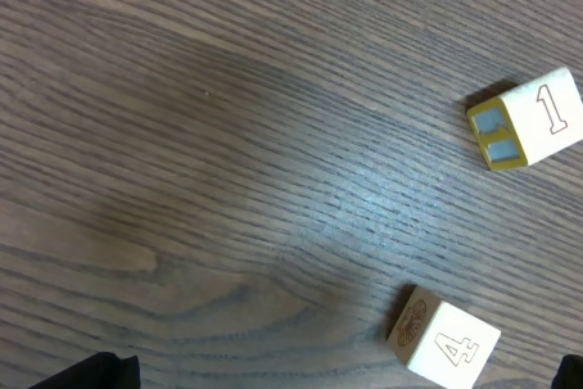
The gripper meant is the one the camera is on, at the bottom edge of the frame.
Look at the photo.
**Question:** Does reaching the pale block at (443, 340) mean moving the hand left or right? Format: JSON
**Answer:** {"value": "right"}

**Question:** how far ahead of the gripper tips is the pale block at (443, 340) along its axis
(Unit: inches) Roughly is fine. Format: JSON
**Answer:** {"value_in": 2}

